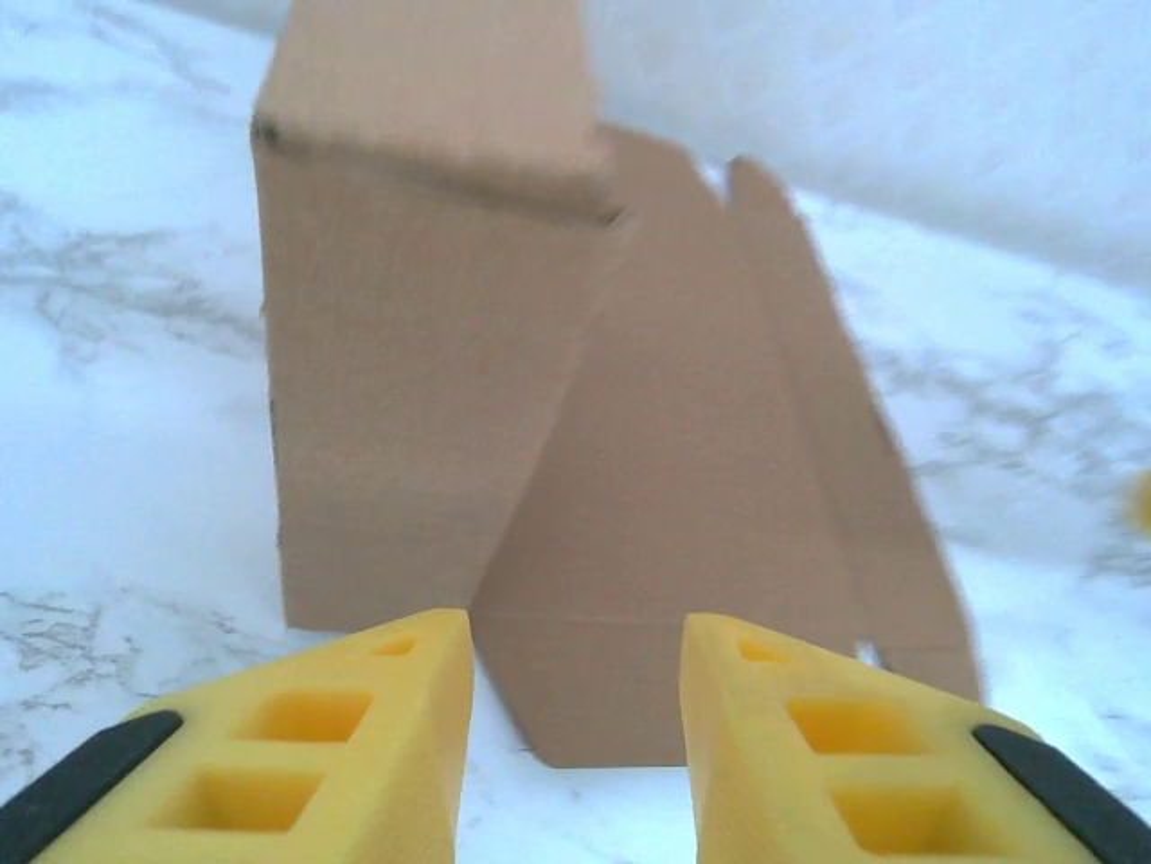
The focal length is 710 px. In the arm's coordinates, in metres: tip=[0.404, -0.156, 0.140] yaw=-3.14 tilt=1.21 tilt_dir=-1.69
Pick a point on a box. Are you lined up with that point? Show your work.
Box: pixel (594, 450)
Spot straight below the gripper: (429, 818)
Gap right in the image ≈ 0.046 m
Gap up in the image ≈ 0.136 m
Image right, in the arm's axes = (cos(yaw), sin(yaw)) = (cos(-3.14), sin(-3.14)) = (-1.000, -0.002)
Image up, in the arm's axes = (-sin(yaw), cos(yaw)) = (0.002, -1.000)
Move = gap right * image right + gap up * image up = 0.046 * (-1.000, -0.002) + 0.136 * (0.002, -1.000) = (-0.046, -0.136) m
Goal = tip + move = (0.404, -0.156) + (-0.046, -0.136) = (0.358, -0.292) m
Distance to move = sqrt((-0.046)^2 + (-0.136)^2) = 0.144 m
Lined up (within 0.02 m)? 0.144 >= 0.02, so no
